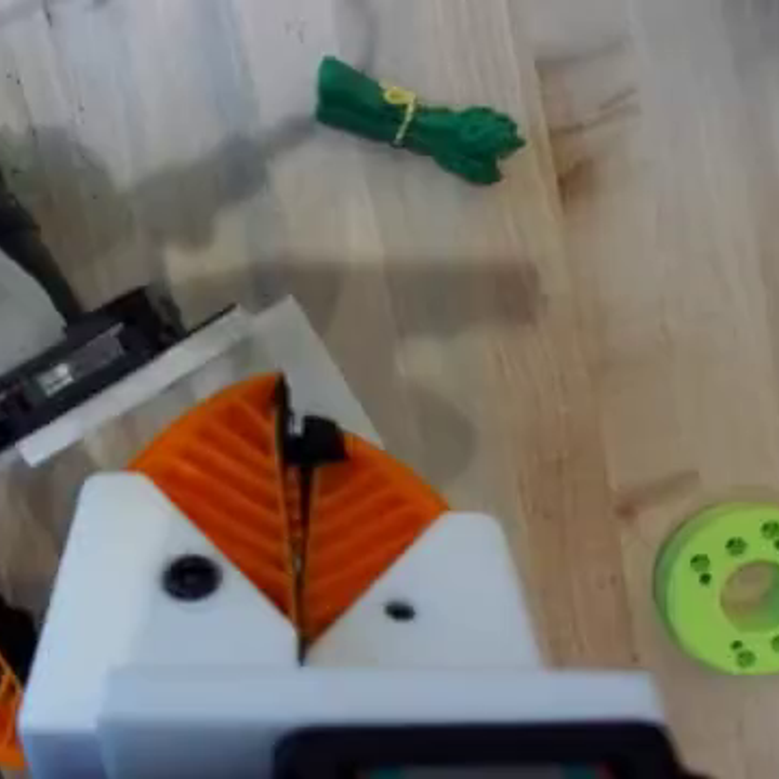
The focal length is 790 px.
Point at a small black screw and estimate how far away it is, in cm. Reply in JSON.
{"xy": [314, 444], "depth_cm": 18.3}
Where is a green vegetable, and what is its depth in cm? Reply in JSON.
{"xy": [416, 122], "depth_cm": 36.8}
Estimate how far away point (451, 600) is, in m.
0.150
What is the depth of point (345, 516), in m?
0.170
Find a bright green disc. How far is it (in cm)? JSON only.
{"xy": [751, 589], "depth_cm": 41.2}
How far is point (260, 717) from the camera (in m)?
0.107
